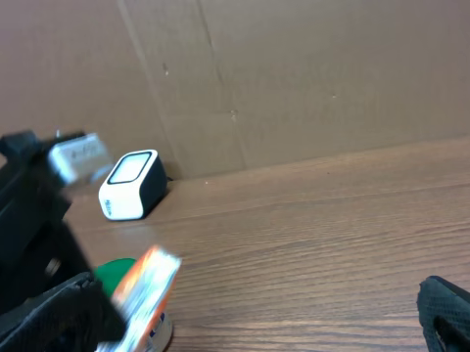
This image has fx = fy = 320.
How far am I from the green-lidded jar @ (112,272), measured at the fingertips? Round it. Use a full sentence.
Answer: The separation between the fingertips and the green-lidded jar @ (112,272) measures 26 cm.
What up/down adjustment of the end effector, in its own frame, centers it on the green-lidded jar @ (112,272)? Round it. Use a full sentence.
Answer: The up/down move of the end effector in its own frame that lines it up with the green-lidded jar @ (112,272) is 14 cm down.
